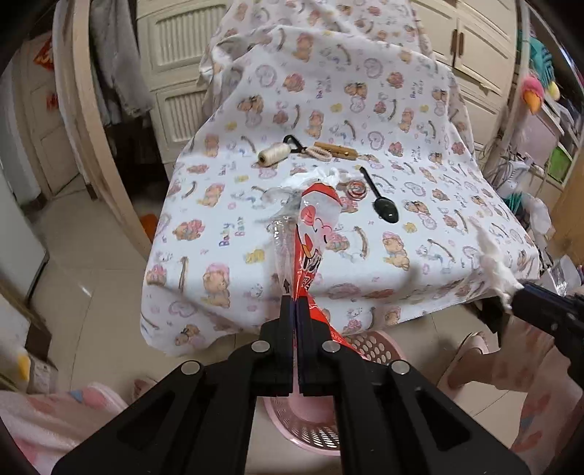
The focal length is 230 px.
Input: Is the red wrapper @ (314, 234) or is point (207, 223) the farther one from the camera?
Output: point (207, 223)
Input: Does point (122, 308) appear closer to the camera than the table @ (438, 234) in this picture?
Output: no
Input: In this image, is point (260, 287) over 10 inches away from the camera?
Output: no
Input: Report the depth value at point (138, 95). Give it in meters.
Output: 0.374 meters
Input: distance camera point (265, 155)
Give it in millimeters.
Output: 281 millimeters
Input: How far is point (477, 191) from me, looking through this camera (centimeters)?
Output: 30.0 centimeters
